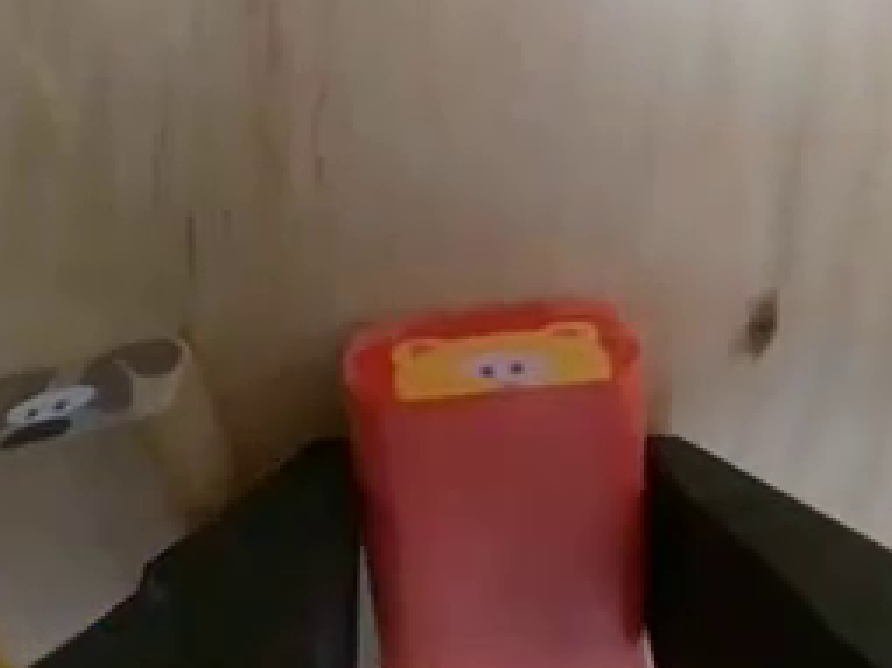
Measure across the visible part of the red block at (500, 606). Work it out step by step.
Actual size ≈ 2.2 cm
Endpoints: (375, 608), (641, 604)
Size in the image = √((641 − 375)² + (608 − 604)²) = 266 px
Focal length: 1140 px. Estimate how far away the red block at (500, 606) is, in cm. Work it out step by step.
Distance from the camera = focal length × actual size / size in the image = 1140 × 2.2 / 266 = 9.4 cm
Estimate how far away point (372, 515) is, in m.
0.091
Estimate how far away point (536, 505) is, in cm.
8.9
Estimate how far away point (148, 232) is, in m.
0.095
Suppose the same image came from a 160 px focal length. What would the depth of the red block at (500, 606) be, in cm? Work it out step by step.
Distance from the camera = focal length × actual size / size in the image = 160 × 2.2 / 266 = 1.3 cm
